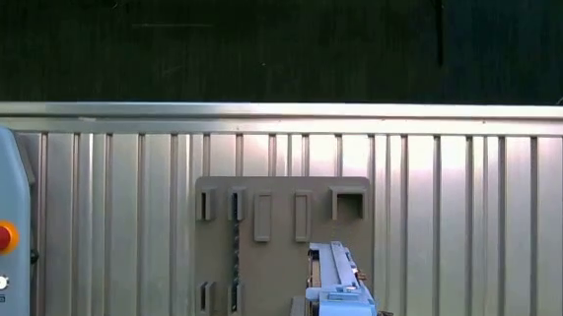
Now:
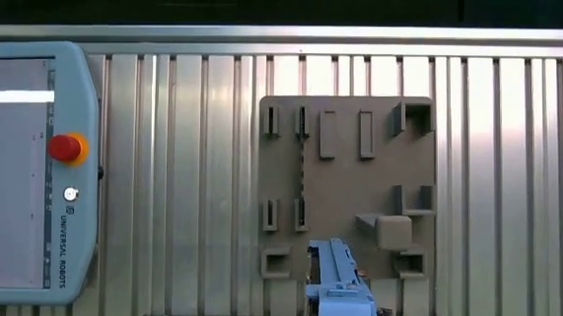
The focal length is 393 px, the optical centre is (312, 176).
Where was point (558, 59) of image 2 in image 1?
[500, 136]
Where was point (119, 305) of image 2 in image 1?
out of view
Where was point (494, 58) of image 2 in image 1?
[435, 135]
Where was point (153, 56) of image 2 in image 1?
[89, 134]
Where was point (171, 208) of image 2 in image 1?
[108, 287]
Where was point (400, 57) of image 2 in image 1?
[339, 135]
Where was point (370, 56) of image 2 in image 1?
[308, 134]
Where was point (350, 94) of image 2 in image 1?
[287, 174]
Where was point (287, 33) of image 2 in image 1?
[224, 111]
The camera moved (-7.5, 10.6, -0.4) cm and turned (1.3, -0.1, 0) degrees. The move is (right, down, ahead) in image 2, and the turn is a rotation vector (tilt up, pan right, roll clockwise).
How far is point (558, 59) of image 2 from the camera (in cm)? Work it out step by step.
Same point in image 1: (500, 136)
Lens distortion: small
With the camera's turn undone = (500, 136) rotated by (-1.3, 0.1, 0) degrees = (500, 145)
Disparity in y = 145 - 59 = 86 px
Pixels from centre = 145 - 176 = -31 px
Depth = (focal length * move down - pixels from centre * move ahead) / disparity = (393 * 10.6 - (-31) * (-0.4)) / 86 = (4165.8 - 12.4) / 86 = 4153.4 / 86 = 48.3 cm
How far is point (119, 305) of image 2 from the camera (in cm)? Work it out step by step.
Same point in image 1: out of view, so can't triangulate
Depth: about 46.0 cm
